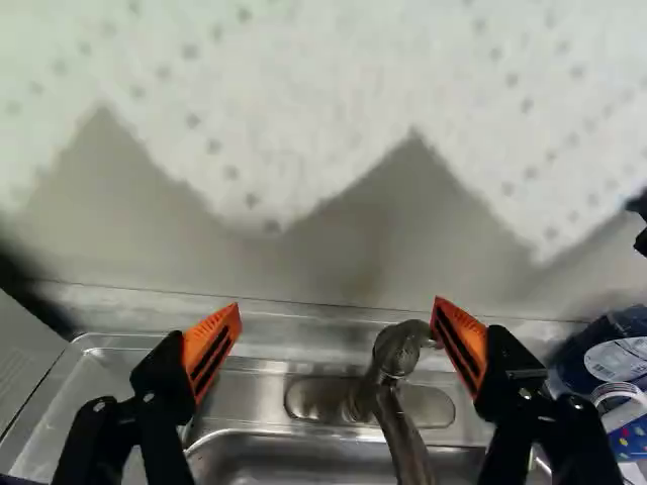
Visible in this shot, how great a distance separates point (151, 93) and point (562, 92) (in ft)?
1.07

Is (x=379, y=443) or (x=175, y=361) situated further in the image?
(x=379, y=443)

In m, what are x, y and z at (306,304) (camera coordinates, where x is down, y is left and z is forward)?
(0.084, 0.041, 0.385)

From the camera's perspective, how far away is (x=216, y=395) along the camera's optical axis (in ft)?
1.20

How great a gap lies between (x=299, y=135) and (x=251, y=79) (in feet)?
0.17

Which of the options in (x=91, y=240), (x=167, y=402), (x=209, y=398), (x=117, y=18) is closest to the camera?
(x=167, y=402)

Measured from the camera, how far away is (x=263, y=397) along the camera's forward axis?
14.51 inches

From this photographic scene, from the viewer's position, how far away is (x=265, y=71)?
18.1cm

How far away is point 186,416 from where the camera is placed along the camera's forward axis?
120 millimetres

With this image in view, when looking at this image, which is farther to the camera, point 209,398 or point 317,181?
point 209,398

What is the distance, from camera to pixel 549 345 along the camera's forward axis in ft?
1.29

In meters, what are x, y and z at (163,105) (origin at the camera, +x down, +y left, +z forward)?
(-0.123, 0.141, 0.199)

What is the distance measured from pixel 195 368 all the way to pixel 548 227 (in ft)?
1.19

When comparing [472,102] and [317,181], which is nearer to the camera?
[472,102]

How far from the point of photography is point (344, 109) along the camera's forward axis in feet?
0.65

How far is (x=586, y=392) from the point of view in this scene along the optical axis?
1.175 feet

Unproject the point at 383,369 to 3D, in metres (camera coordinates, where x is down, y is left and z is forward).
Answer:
(0.124, -0.054, 0.256)

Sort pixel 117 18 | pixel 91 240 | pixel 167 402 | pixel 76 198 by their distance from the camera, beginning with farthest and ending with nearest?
1. pixel 91 240
2. pixel 76 198
3. pixel 117 18
4. pixel 167 402

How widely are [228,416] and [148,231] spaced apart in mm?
279

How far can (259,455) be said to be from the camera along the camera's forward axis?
0.33 metres

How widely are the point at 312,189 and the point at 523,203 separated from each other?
0.22 m

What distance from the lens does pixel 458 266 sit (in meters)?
0.32

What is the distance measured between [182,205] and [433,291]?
34.7cm
